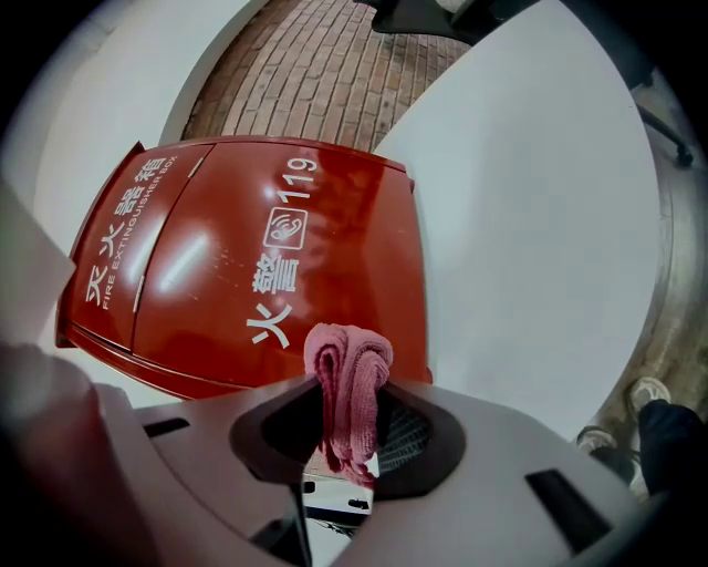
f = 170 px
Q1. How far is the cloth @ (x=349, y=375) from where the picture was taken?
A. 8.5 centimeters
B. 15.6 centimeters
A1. A.

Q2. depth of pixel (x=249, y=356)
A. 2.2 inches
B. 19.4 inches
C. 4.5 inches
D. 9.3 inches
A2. C.

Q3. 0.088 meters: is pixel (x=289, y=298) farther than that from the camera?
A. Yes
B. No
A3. A.

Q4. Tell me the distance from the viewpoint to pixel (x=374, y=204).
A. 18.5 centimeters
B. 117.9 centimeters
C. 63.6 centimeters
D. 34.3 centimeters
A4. A.

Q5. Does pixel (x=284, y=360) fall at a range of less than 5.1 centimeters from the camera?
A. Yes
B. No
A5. B.

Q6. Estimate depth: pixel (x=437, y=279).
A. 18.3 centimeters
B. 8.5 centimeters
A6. A.

